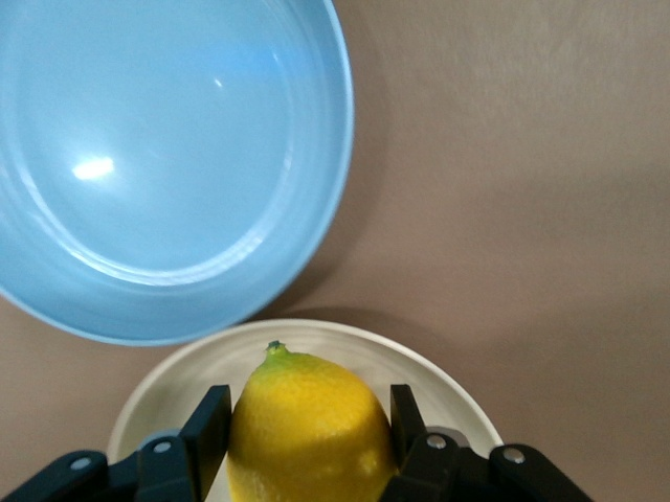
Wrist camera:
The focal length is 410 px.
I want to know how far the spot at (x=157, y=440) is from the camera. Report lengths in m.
~0.113 meters.

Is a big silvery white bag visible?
No.

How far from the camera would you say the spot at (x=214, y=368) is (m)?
~0.196 meters.

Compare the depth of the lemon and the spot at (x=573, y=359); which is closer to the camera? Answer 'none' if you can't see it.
The lemon.

